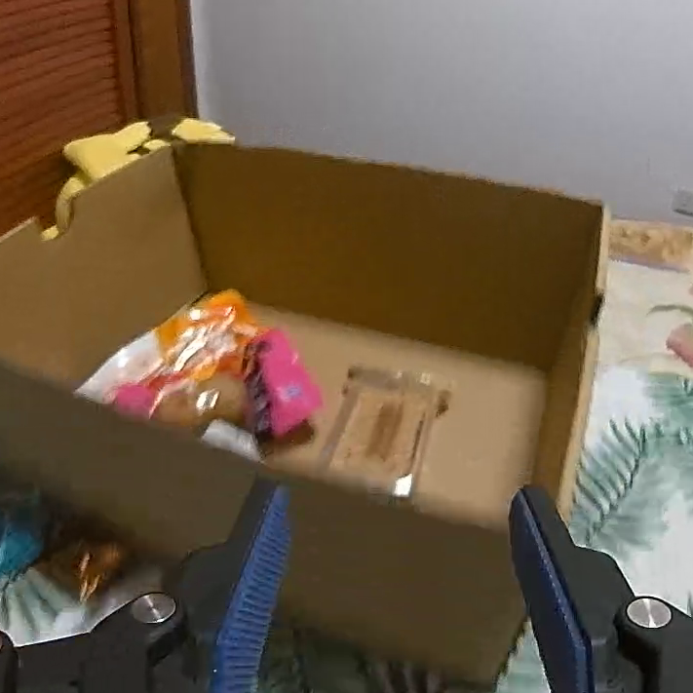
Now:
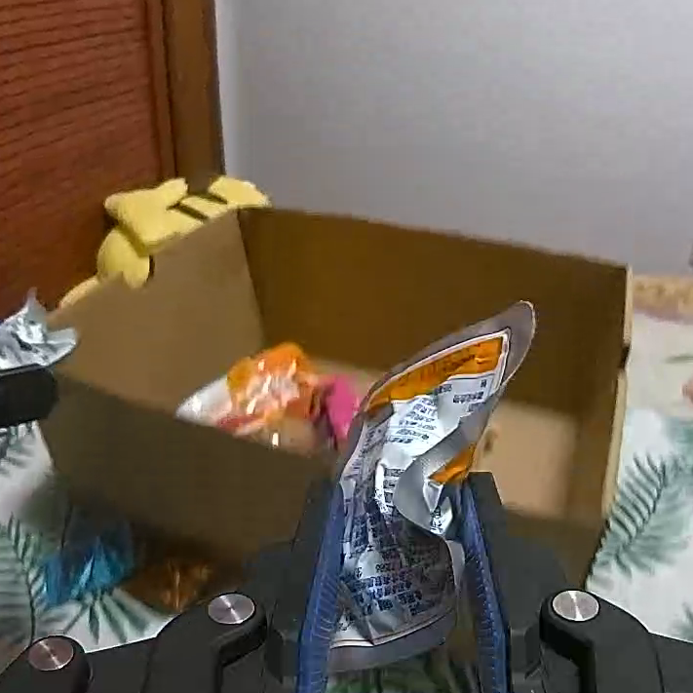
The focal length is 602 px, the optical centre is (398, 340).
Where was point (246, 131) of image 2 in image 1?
[219, 74]
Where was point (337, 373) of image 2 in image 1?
[277, 324]
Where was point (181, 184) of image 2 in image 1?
[144, 127]
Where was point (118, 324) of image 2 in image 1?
[35, 276]
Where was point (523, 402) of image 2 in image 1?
[485, 356]
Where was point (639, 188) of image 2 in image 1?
[624, 133]
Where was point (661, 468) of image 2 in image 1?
[640, 434]
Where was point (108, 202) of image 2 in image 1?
[67, 148]
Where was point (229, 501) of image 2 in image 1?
[125, 479]
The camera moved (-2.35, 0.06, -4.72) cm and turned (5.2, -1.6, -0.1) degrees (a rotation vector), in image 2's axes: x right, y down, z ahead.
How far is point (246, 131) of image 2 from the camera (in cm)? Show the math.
In image 1: (219, 74)
Lens distortion: too large to triangulate
Depth: about 222.9 cm
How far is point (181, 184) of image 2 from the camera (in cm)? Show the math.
In image 1: (144, 127)
Lens distortion: too large to triangulate
Depth: about 113.8 cm
